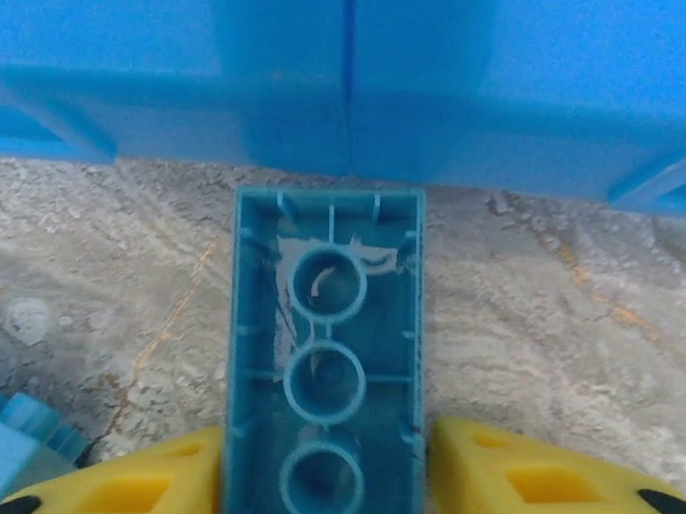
How much distance separates the camera from the blue lego at pixel column 327, row 374?
(a) 1.8 cm
(b) 3.9 cm
(c) 8.5 cm
(d) 18.2 cm
c
Under 4 cm from the camera, the spot at pixel column 108, row 152?
(a) No
(b) Yes
a
Compared to the spot at pixel column 20, row 456, how much farther from the lens is the spot at pixel column 153, row 374?
(a) 2.9 cm
(b) 6.0 cm
(c) 4.1 cm
a
